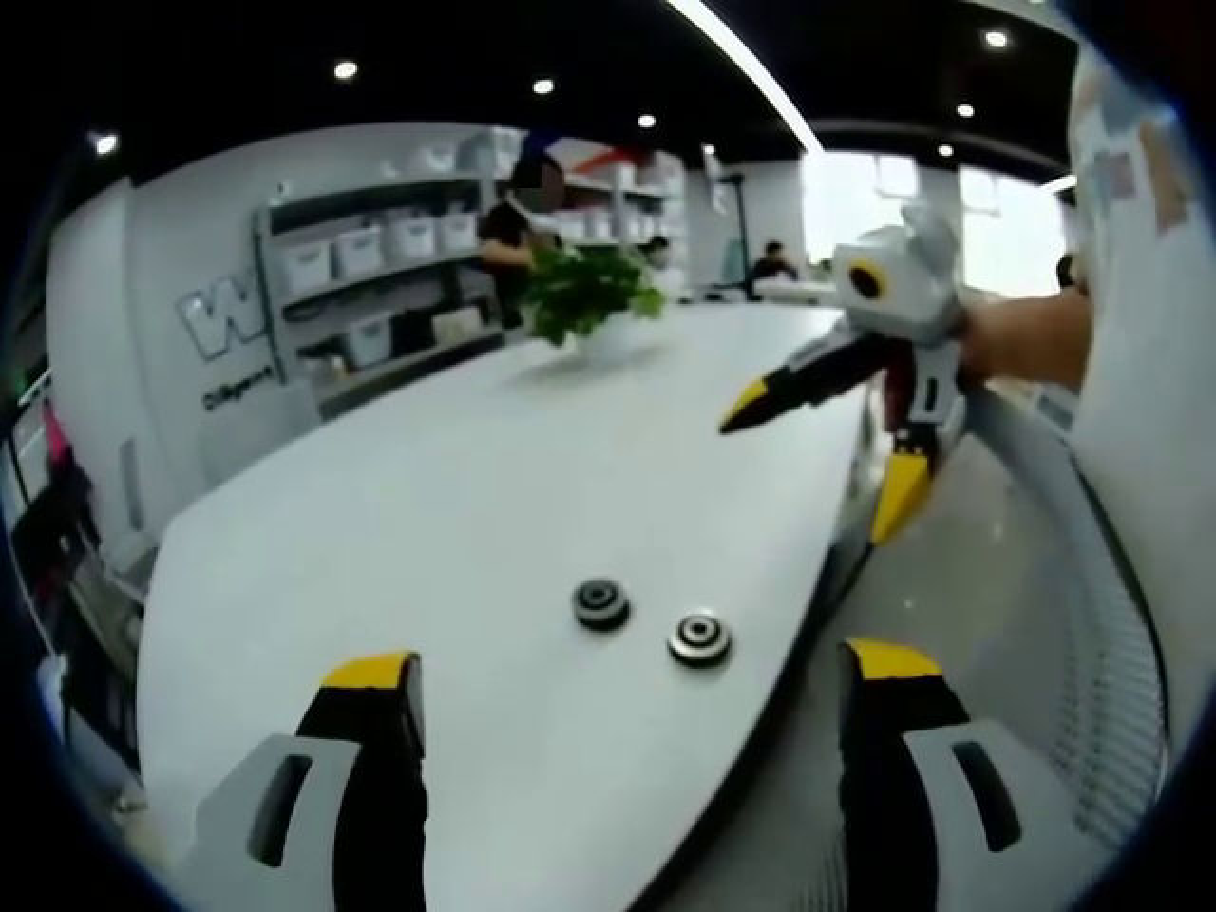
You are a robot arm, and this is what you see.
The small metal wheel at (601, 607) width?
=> 4.0 cm.
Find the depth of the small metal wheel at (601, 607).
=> 28.0 cm.
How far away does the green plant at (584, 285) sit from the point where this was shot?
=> 79.9 cm.
